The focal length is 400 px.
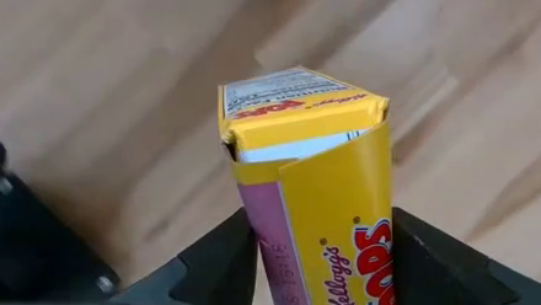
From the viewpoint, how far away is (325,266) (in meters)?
0.09

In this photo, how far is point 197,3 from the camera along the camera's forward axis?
12.55 inches

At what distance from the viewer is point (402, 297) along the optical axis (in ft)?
0.29

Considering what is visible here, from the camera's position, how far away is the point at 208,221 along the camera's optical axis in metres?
0.33

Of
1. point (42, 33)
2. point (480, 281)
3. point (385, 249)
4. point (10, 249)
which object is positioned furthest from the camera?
point (42, 33)

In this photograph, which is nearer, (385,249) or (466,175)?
(385,249)

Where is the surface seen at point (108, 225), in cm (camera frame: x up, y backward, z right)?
(-6.0, -33.1, -13.2)

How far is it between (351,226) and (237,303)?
28mm

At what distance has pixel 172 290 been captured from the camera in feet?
0.20

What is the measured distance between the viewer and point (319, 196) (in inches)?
3.25

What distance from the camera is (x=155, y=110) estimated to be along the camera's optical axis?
0.33 metres

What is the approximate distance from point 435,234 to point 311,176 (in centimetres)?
3.1

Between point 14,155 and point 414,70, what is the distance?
0.33 metres

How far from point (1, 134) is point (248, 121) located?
1.042 ft

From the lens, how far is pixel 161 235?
0.33 m

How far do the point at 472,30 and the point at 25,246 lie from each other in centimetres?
39.0

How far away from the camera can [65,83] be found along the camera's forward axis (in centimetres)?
32.2

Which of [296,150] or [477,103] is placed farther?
[477,103]

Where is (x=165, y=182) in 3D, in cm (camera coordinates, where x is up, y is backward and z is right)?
(-2.5, -32.9, -8.5)

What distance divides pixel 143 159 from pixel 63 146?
6.4cm

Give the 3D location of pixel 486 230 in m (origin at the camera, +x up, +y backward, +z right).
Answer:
(-0.068, -0.338, 0.189)

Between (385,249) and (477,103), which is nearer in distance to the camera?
(385,249)

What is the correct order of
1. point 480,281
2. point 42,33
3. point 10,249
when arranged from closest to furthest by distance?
point 480,281 < point 10,249 < point 42,33
